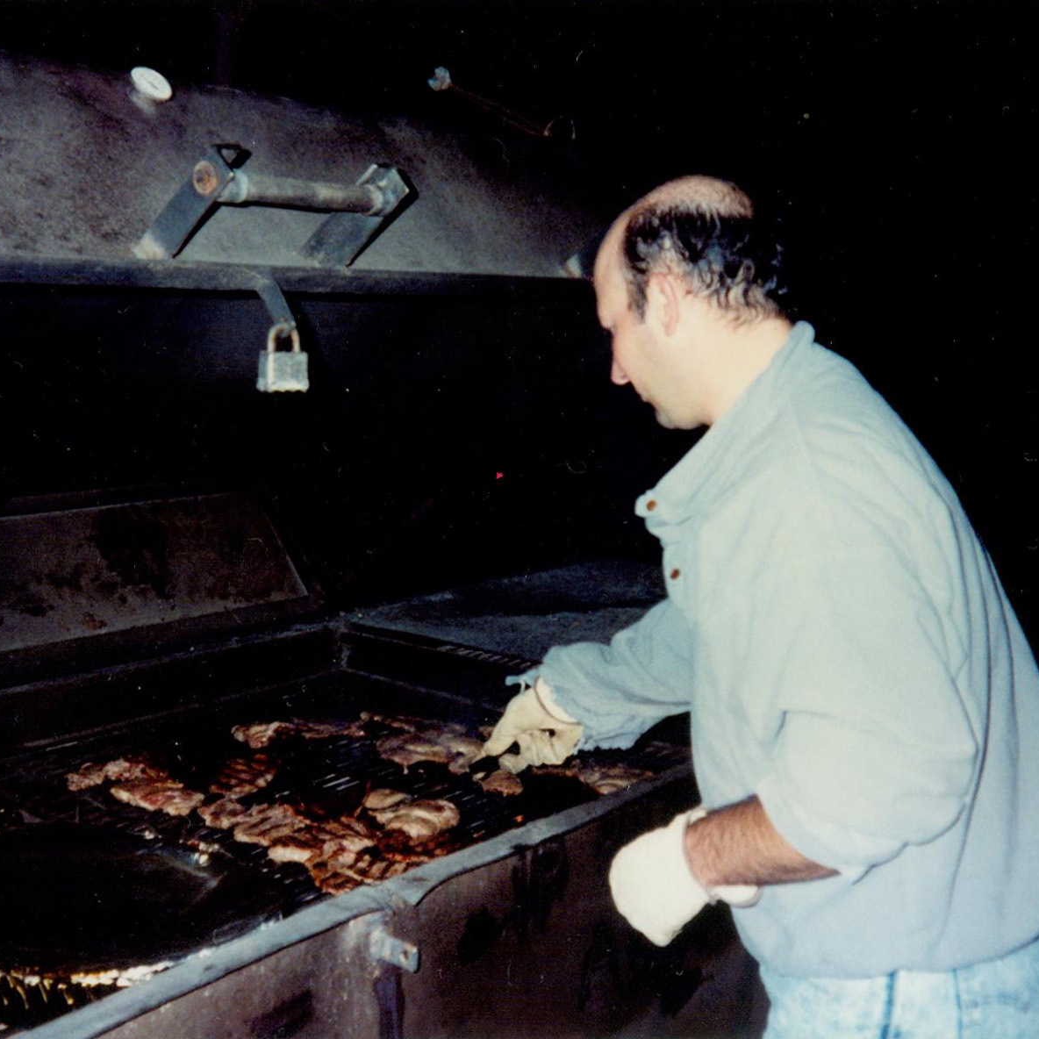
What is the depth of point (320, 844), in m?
2.617
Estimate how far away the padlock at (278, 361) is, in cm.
200.4
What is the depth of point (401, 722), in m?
3.545
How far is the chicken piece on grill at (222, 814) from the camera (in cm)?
277.6
